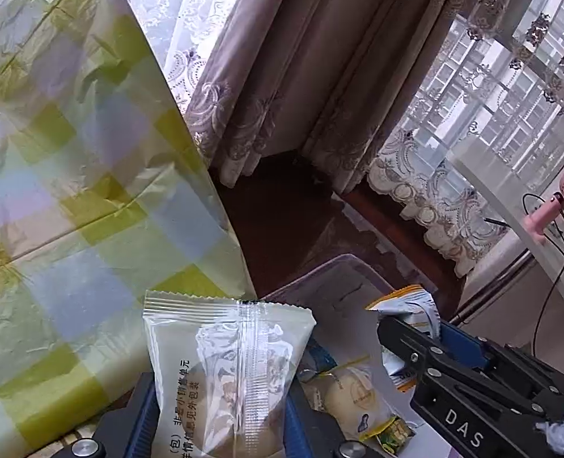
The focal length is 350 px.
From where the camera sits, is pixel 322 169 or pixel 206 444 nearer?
pixel 206 444

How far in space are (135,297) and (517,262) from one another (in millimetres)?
972

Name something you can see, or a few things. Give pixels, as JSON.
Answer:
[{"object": "clear bun packet", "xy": [226, 394]}]

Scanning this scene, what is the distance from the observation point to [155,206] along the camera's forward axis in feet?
0.88

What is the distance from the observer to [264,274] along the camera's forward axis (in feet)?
3.94

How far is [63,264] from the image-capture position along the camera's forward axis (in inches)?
8.07

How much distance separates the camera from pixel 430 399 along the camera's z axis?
0.415 feet

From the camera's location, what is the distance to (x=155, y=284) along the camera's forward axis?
22.9 cm

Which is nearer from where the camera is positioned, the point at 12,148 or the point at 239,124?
the point at 12,148

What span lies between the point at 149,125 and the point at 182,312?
206mm

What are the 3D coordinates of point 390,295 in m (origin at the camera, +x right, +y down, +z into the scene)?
(0.070, 0.040, 0.212)

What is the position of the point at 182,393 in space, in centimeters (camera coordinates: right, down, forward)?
(-3.0, 5.2, 9.8)

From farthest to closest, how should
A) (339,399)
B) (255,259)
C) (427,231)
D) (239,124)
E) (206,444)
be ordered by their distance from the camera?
(427,231), (255,259), (239,124), (339,399), (206,444)

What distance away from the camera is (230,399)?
0.326 feet

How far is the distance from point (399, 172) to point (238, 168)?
2.738ft

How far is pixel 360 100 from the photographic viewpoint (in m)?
1.44

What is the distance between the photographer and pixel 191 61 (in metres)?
1.07
